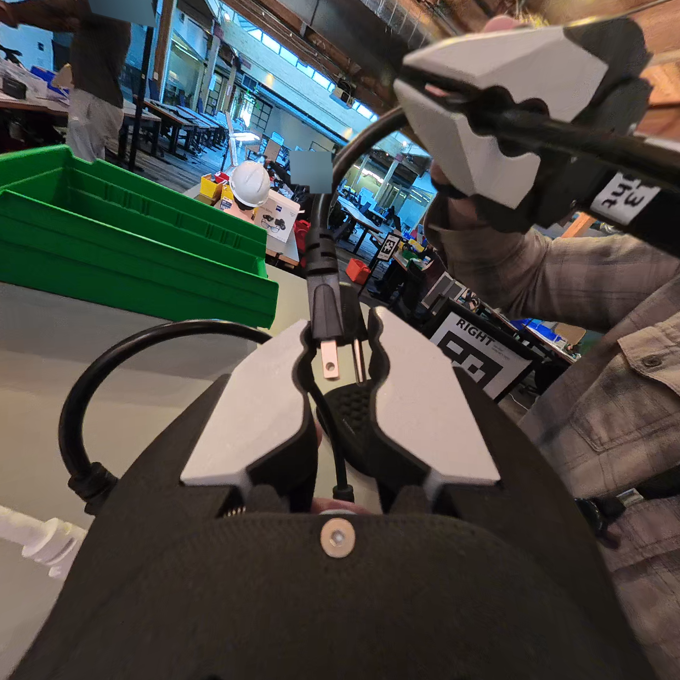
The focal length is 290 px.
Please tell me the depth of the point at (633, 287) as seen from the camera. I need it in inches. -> 12.9
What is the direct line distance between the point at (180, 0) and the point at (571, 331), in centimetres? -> 767.1
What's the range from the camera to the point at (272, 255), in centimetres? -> 173.2
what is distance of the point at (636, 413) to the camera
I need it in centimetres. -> 25.3
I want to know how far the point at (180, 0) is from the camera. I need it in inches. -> 187.2
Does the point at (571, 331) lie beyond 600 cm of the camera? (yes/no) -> no
